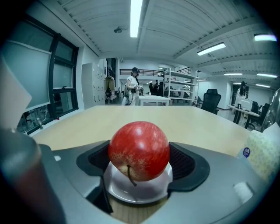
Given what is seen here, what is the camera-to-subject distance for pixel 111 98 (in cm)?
329.1

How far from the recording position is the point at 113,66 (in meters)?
4.838

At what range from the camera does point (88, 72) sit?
1483mm

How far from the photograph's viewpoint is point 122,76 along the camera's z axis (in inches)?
206.90

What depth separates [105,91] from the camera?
121.76 inches

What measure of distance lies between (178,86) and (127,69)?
4.347 m

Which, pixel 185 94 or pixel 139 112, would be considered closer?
pixel 139 112

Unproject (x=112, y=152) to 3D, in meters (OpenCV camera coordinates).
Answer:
(-0.032, 0.050, 0.063)

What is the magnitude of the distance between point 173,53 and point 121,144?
12.737 feet

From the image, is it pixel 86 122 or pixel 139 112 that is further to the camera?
pixel 139 112

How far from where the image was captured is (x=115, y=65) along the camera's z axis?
15.882 feet

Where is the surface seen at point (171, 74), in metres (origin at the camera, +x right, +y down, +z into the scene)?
(1.528, -1.687, 2.876)

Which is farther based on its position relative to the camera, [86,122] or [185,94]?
[185,94]

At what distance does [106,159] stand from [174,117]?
0.332 metres

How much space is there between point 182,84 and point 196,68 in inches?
69.03

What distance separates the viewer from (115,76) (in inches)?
203.34

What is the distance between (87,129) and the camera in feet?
0.632
